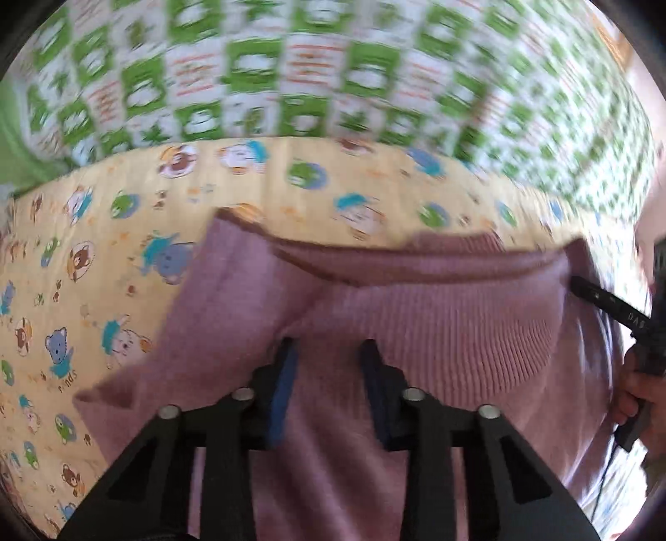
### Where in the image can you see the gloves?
The camera can't see the gloves from here.

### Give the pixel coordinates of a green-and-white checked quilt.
x=333, y=71

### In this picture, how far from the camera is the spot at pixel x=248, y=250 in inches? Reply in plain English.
The spot at pixel x=248, y=250 appears at a camera distance of 5.3 inches.

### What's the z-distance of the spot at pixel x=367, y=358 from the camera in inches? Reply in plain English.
Seen from the camera, the spot at pixel x=367, y=358 lies at a depth of 4.4 inches.

